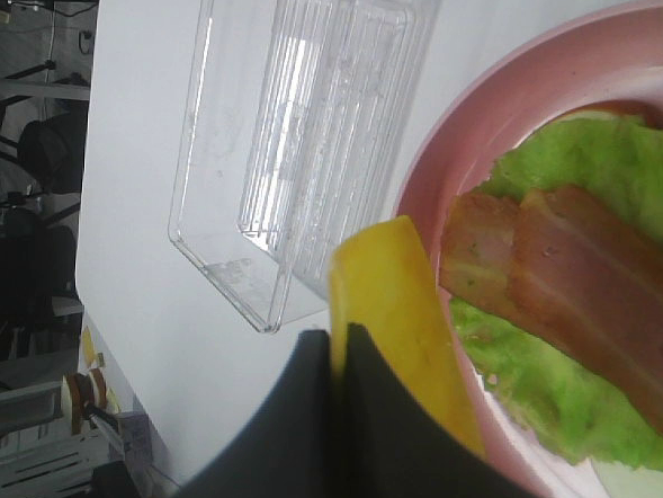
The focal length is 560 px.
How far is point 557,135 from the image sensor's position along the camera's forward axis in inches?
7.55

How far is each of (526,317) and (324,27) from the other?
0.677 feet

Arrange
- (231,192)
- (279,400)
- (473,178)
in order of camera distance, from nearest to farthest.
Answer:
(279,400)
(473,178)
(231,192)

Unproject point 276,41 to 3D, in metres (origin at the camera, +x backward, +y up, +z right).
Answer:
(-0.359, 0.135, -0.036)

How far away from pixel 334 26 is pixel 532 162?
11.2cm

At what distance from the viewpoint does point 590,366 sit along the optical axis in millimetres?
188

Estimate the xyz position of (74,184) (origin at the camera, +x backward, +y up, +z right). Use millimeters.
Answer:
(-2458, 285, -1127)

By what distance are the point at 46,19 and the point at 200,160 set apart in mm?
3246

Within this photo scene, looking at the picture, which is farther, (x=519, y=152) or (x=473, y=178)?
(x=473, y=178)

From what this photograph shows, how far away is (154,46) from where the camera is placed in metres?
0.499

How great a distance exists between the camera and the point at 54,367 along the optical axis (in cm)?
298.1

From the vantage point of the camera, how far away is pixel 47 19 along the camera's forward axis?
302.7 cm

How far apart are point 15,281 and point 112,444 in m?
1.097

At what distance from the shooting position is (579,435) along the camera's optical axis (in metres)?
0.197

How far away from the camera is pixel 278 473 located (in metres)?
0.069

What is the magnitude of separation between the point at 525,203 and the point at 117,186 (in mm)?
493

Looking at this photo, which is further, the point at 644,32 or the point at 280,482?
the point at 644,32

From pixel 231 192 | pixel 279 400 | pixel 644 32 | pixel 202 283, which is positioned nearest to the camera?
pixel 279 400

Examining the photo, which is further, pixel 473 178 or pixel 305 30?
pixel 305 30

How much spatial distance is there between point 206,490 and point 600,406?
16.3 centimetres

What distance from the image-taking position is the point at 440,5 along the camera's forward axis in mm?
264

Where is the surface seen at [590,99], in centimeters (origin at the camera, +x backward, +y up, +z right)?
(-20.5, 5.4, 9.4)

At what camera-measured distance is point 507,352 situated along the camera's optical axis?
215 millimetres
